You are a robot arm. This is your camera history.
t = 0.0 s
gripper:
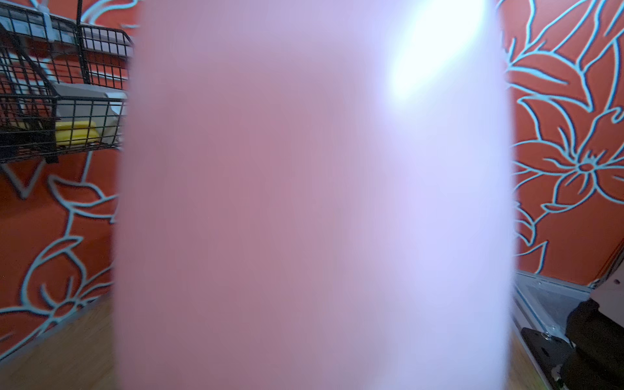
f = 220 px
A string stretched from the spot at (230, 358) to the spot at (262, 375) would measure 0.01 m.
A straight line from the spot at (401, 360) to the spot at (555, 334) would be 0.58 m long.
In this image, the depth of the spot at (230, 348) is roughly 0.07 m.
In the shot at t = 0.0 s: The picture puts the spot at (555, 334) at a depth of 0.41 m.
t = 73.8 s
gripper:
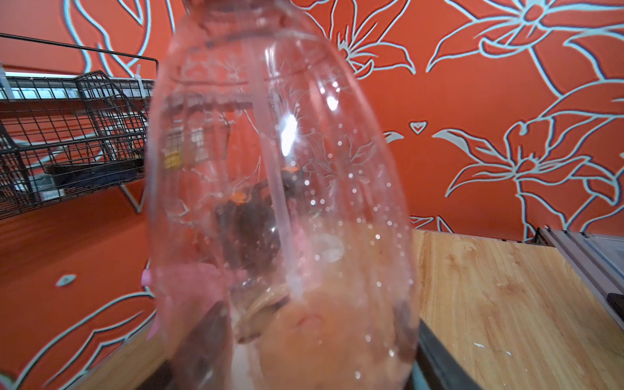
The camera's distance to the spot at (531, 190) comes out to 0.54 m.
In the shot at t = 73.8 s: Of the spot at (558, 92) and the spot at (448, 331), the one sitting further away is the spot at (558, 92).
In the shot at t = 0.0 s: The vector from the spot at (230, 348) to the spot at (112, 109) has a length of 0.29 m.
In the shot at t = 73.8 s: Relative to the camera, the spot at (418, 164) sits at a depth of 0.63 m.
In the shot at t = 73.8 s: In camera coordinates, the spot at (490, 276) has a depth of 0.43 m.
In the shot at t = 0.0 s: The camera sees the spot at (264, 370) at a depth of 0.07 m.
